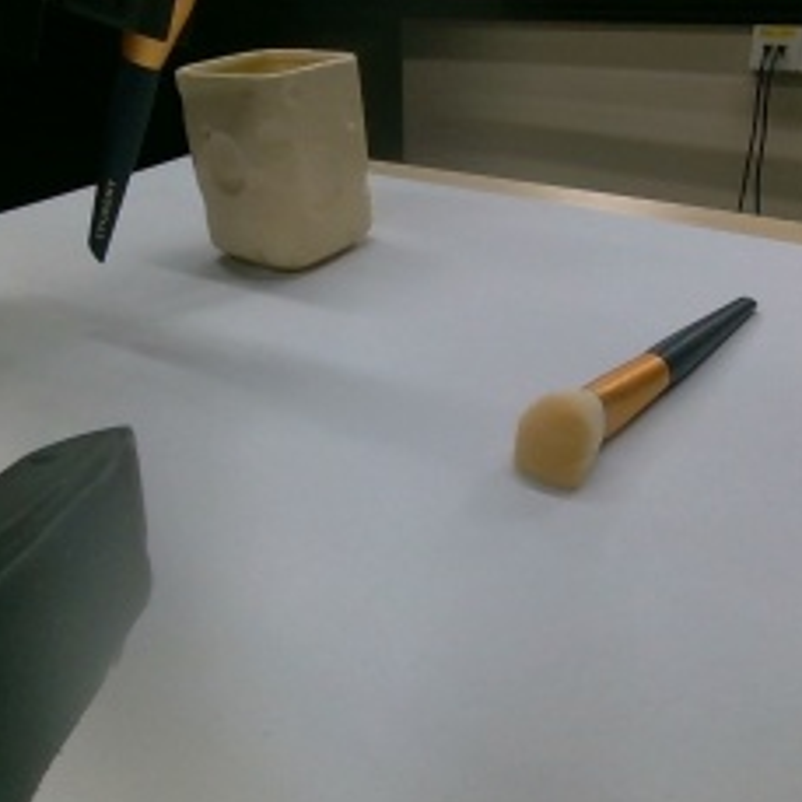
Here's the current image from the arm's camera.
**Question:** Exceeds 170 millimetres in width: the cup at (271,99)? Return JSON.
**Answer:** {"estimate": false}

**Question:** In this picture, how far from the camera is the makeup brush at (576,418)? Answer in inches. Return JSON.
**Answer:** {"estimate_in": 10.1}

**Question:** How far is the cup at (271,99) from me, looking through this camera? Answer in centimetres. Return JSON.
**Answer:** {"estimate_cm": 38.7}

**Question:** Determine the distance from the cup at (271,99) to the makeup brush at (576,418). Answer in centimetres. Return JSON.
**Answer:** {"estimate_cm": 24.5}

